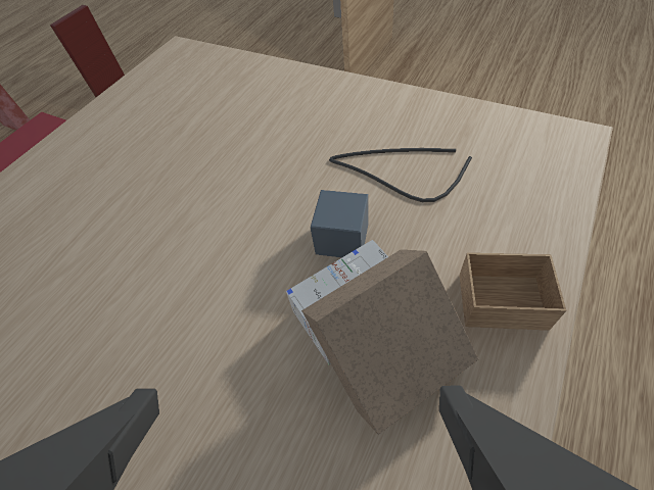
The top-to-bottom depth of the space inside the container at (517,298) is 0.036 metres.
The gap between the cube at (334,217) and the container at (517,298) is 0.094 metres.
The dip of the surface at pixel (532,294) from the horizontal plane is 1 degree.
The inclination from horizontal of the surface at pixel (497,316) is 90 degrees.
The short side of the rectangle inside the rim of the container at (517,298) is 0.049 metres.
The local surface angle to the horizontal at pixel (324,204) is 0 degrees.
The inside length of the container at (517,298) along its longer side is 0.066 metres.
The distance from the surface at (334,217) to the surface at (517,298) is 0.180 metres.
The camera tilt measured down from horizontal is 54 degrees.
